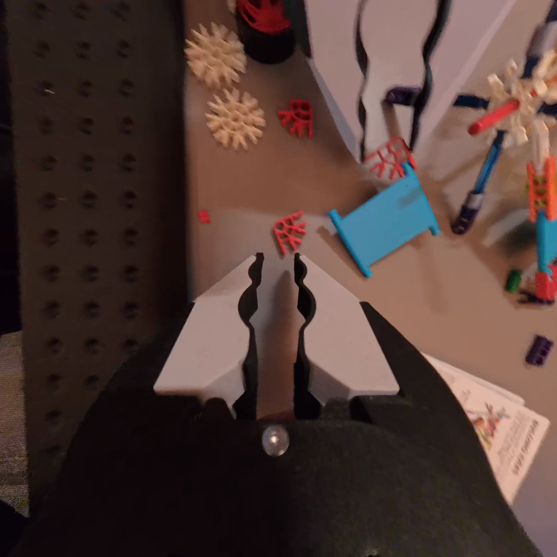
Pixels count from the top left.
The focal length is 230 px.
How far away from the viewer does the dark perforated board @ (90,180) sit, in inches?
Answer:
5.5 in
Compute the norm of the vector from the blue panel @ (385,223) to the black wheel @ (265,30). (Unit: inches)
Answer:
5.6 in
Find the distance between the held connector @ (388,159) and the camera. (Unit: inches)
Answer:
6.1 in
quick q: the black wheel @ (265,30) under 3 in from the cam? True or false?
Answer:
False
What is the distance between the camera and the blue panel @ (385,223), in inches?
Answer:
6.2 in
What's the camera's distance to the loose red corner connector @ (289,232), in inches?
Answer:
6.6 in
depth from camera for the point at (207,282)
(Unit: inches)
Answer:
6.5 in
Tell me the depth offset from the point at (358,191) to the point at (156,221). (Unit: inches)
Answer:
-1.1 in
